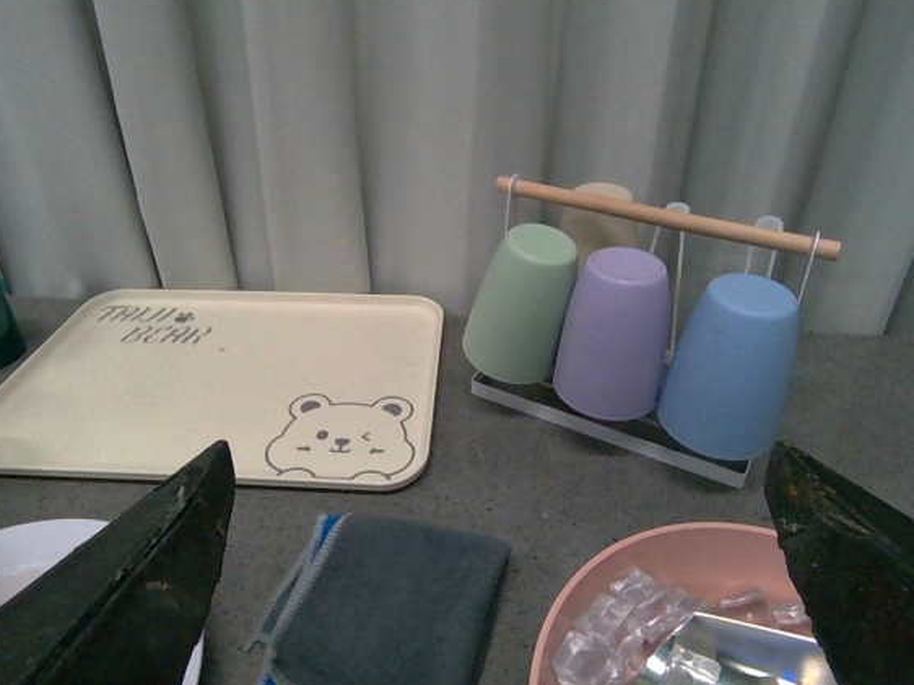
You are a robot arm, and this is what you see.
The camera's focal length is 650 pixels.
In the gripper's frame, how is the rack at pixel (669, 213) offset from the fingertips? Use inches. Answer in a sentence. The hand-frame displacement from the fingertips to the rack at pixel (669, 213) is 6.7 inches right, 4.4 inches down and 15.3 inches forward.
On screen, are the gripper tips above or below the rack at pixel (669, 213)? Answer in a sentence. The gripper tips appear below the rack at pixel (669, 213) in the photo.
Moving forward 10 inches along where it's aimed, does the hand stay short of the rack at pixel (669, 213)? Yes.
